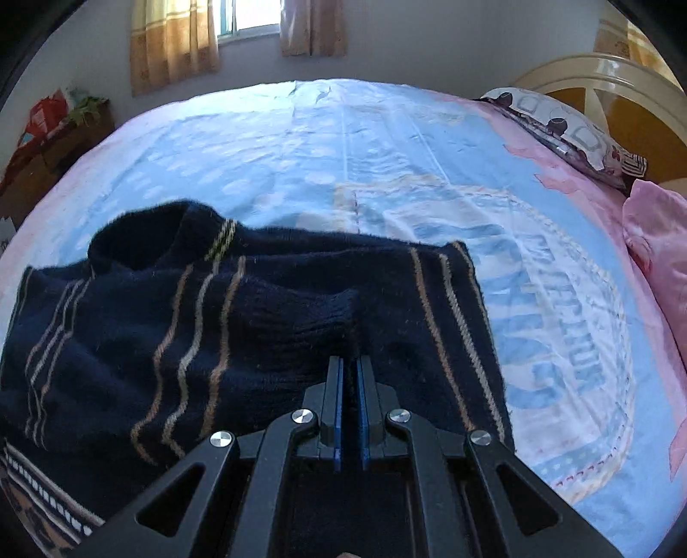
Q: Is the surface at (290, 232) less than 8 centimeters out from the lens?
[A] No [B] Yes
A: A
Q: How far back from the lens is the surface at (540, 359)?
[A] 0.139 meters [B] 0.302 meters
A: A
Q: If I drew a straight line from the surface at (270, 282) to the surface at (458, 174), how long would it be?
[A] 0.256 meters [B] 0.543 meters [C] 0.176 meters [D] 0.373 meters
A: A
